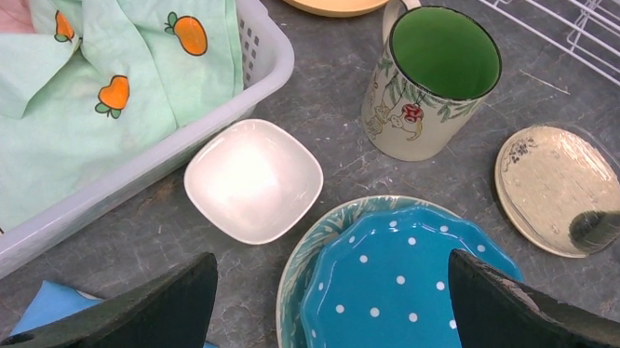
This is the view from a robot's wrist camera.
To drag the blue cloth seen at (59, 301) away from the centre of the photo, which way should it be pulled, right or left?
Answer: left
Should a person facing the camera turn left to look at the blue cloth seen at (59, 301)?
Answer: no
